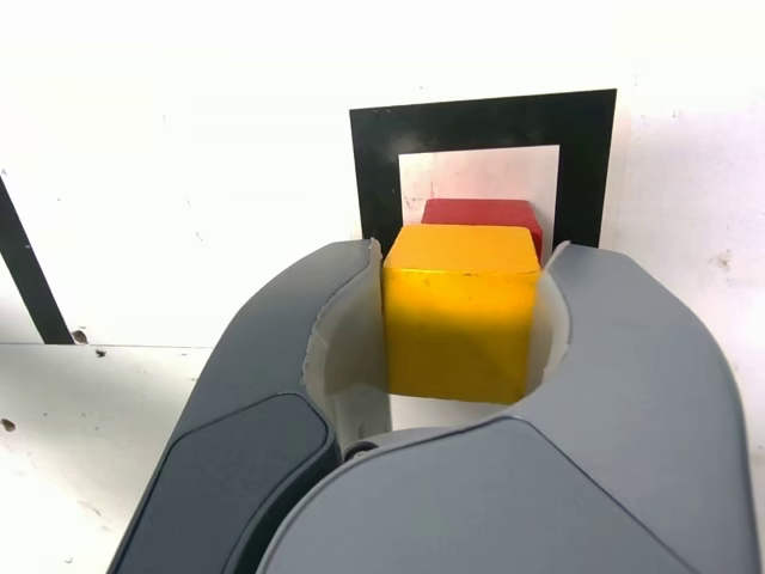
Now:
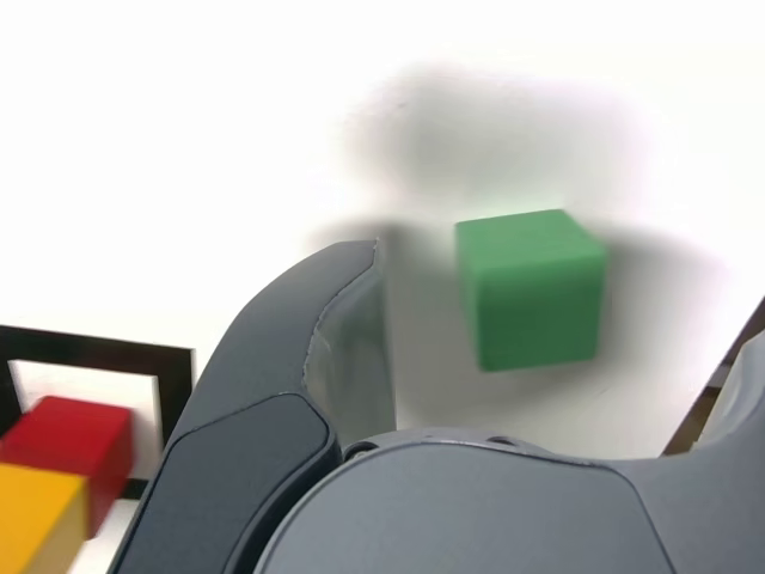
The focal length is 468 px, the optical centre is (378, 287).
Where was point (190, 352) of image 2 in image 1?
[613, 94]
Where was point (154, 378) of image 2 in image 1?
[557, 149]
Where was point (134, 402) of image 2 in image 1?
[533, 190]
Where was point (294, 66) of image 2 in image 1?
out of view
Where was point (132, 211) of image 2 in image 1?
out of view
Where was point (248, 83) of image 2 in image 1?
out of view
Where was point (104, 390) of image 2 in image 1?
[496, 179]
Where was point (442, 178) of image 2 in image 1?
out of view
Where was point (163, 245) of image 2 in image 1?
out of view
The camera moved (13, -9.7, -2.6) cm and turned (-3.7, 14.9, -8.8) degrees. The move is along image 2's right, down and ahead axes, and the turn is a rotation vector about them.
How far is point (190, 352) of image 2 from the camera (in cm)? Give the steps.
Same point in image 1: (613, 94)
Lens distortion: small
Without the rotation = (613, 94) rotated by (3.7, -14.9, 8.8) degrees = (506, 105)
Shift in x = 506 - 190 = 316 px
Pixels from centre = 506 - 378 = 128 px
Depth = (focal length × move right - pixels from centre × move ahead) / shift = (468 × 13 - 128 × (-2.6)) / 316 = (6084 - (-332.8)) / 316 = 6416.8 / 316 = 20.3 cm
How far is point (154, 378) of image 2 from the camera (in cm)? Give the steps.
Same point in image 1: (557, 149)
Lens distortion: small
Without the rotation = (557, 149) rotated by (3.7, -14.9, 8.8) degrees = (450, 145)
Shift in x = 450 - 154 = 296 px
Pixels from centre = 450 - 378 = 72 px
Depth = (focal length × move right - pixels from centre × move ahead) / shift = (468 × 13 - 72 × (-2.6)) / 296 = (6084 - (-187.2)) / 296 = 6271.2 / 296 = 21.2 cm
